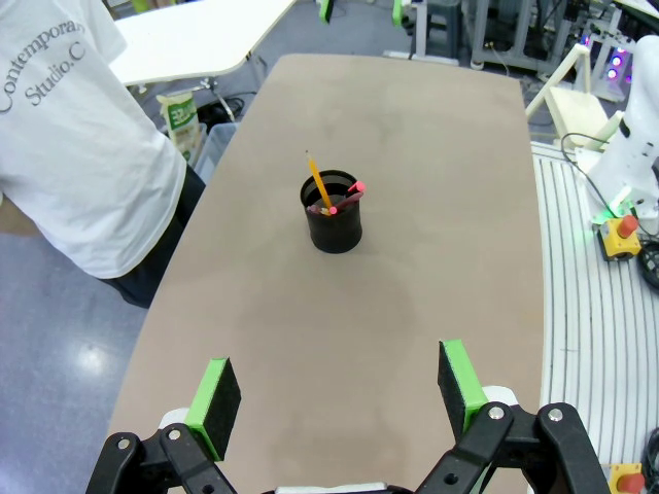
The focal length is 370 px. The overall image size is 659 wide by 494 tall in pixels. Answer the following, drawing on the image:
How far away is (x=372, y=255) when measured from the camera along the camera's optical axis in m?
0.568

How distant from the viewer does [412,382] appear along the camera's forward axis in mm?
468

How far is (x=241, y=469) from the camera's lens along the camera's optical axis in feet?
1.406

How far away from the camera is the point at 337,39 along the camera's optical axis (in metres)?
2.626

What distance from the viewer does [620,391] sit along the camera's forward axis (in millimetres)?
525

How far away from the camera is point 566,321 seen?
61.1 cm

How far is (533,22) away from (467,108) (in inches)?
86.26

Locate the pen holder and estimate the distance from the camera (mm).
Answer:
(335, 219), 497 mm

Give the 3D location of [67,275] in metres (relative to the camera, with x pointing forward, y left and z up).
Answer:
(1.760, 1.505, -0.120)

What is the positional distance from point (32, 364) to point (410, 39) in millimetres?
3370

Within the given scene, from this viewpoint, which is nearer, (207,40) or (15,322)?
(207,40)

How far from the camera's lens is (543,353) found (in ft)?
1.518

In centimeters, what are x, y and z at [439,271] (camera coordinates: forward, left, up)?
(54.4, -16.2, -2.5)

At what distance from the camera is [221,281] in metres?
0.570

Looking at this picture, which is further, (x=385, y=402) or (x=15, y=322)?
(x=15, y=322)

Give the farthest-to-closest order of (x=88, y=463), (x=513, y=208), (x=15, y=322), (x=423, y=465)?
(x=15, y=322)
(x=88, y=463)
(x=513, y=208)
(x=423, y=465)

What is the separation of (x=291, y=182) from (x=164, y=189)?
11.78 inches

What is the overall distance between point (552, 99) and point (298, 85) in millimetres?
876
